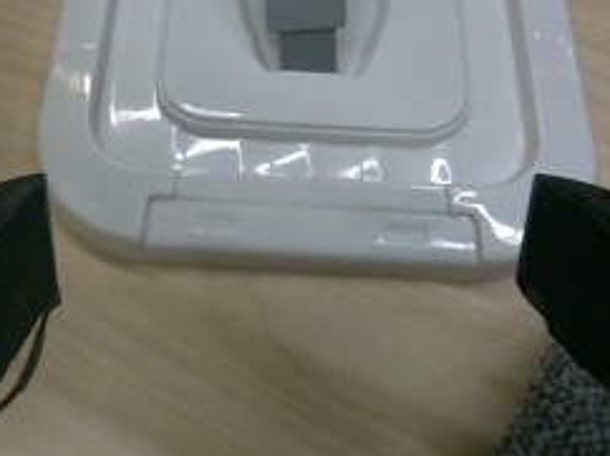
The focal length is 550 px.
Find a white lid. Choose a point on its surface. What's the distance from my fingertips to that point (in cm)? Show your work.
Where the fingertips would meet: pixel (281, 192), depth ≈ 11.2 cm
White lid: pixel (356, 167), depth ≈ 16.5 cm
Forward = object depth − fingertip depth = 16.5 − 11.2 = 5.3 cm
Right of the fingertips ≈ 2.7 cm
Down from the fingertips ≈ -0.5 cm
Straight-line distance = √(forward² + right² + down²) = √(5.3² + 2.7² + (-0.5)²) = 6.0 cm
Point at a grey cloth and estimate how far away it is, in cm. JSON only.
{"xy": [570, 427], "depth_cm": 11.7}
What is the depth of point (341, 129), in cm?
16.9
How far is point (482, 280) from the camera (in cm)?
15.6
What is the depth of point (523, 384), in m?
0.145
